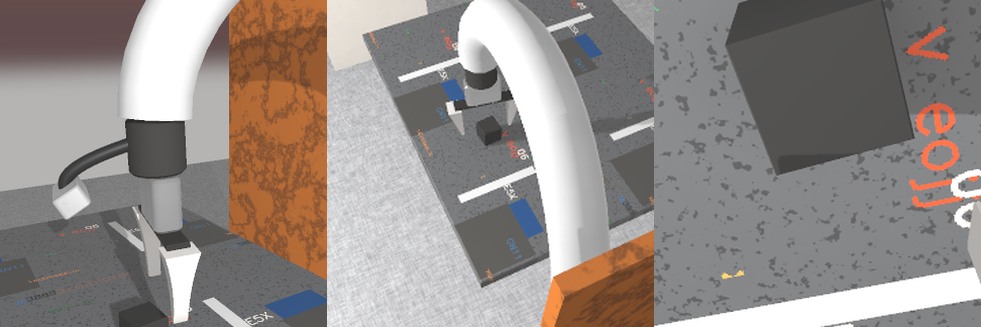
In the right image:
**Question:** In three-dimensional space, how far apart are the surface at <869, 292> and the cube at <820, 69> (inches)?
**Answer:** 5.2 inches

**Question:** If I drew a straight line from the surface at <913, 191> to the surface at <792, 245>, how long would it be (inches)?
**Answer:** 2.2 inches

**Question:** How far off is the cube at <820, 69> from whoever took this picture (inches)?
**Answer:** 5.9 inches

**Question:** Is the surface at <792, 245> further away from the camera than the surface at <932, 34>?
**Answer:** Yes

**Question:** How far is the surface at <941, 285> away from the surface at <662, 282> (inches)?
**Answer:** 4.8 inches

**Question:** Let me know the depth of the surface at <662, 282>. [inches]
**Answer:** 9.5 inches

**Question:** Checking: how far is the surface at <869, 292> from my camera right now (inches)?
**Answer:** 9.8 inches

